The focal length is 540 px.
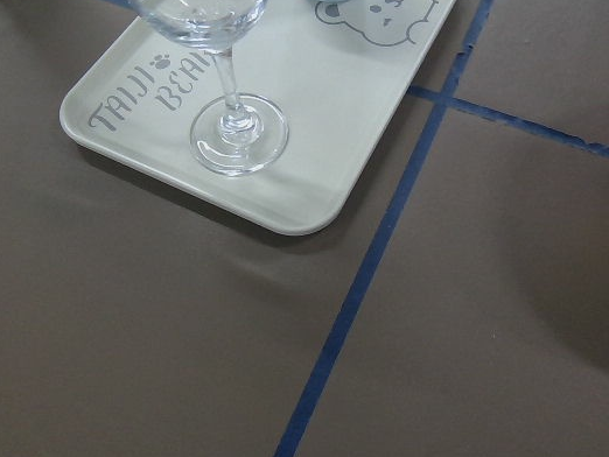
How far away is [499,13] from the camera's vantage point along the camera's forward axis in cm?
43.5

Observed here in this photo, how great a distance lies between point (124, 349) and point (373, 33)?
298 millimetres

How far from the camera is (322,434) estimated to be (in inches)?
11.59

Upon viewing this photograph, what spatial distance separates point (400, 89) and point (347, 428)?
23.2 centimetres

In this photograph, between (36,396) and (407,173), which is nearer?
(36,396)

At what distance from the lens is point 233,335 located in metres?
0.323

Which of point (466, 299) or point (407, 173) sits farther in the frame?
point (407, 173)

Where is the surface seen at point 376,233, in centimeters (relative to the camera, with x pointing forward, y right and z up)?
(34.9, 4.6, -0.3)

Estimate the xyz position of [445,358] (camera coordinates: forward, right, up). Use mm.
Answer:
(310, 80, -74)

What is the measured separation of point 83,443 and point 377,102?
0.955ft

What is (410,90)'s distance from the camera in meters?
0.403

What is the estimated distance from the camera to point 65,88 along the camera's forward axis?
421 millimetres

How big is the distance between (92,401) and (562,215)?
308mm

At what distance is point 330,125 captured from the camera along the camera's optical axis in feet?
1.277

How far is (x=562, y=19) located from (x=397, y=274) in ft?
0.859

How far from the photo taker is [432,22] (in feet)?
1.415

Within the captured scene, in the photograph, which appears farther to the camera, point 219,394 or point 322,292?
point 322,292

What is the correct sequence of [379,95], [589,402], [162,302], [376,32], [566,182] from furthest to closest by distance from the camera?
1. [376,32]
2. [379,95]
3. [566,182]
4. [162,302]
5. [589,402]

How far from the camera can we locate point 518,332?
0.314m

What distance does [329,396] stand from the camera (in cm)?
30.3

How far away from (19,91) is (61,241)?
145 mm

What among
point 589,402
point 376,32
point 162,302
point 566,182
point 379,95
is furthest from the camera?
point 376,32

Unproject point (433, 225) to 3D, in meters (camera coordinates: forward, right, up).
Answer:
(0.349, 0.083, 0.002)
